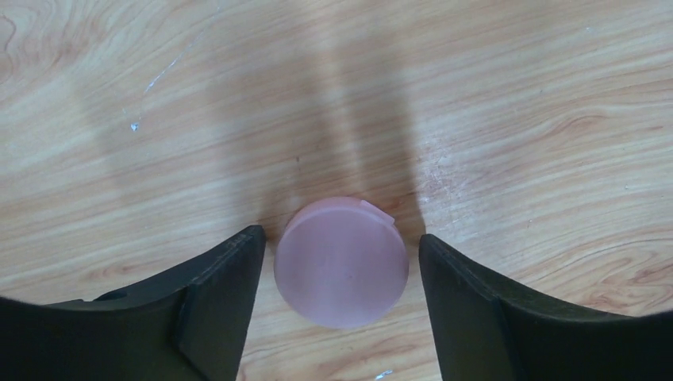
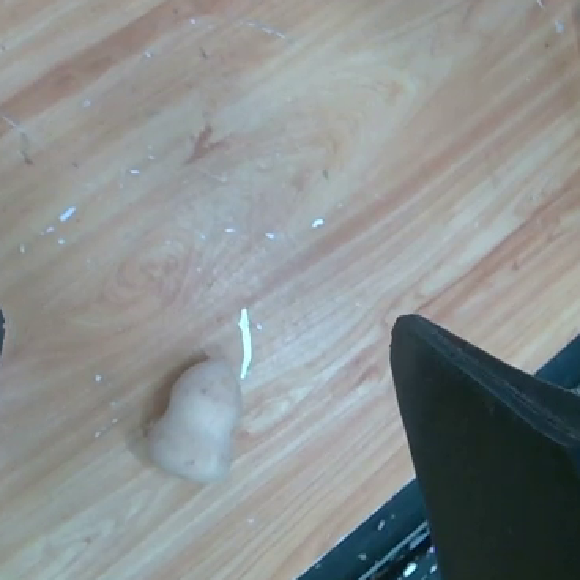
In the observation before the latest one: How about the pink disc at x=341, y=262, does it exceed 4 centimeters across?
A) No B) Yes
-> B) Yes
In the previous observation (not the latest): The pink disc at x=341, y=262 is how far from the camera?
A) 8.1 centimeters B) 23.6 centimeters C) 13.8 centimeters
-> C) 13.8 centimeters
